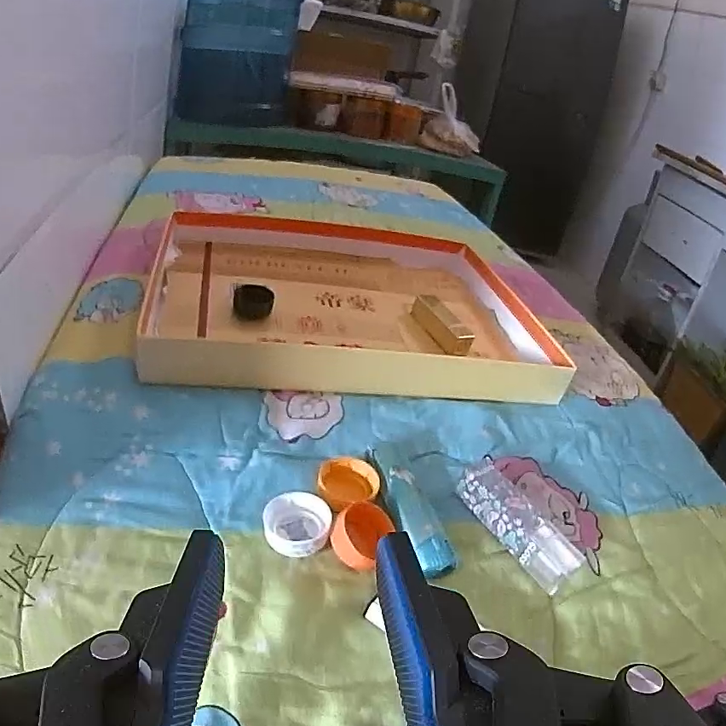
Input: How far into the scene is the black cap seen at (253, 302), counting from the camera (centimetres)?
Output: 39.0 cm
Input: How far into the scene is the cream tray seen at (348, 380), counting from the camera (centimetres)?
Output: 32.5 cm
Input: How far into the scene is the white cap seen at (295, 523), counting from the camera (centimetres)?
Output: 23.7 cm
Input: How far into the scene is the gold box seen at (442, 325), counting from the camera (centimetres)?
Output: 39.0 cm
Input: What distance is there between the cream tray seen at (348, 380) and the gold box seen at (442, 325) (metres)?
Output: 0.112 m
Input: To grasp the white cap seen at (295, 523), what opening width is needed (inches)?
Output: 1.2 in
